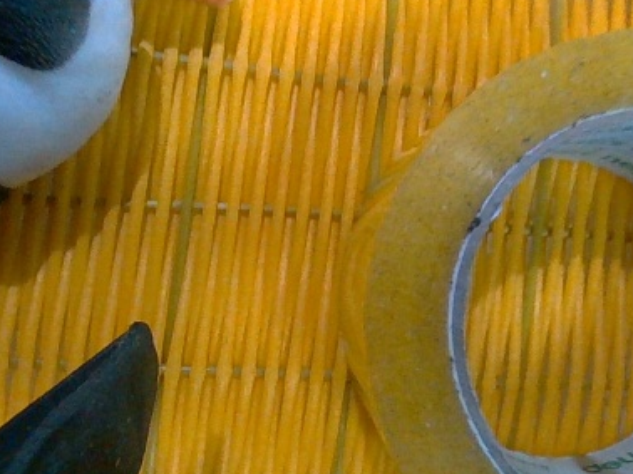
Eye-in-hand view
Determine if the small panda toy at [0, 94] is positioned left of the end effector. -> Yes
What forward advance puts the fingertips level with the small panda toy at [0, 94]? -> 4.2 centimeters
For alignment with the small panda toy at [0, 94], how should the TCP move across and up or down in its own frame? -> Left 7.6 centimeters, up 2.6 centimeters
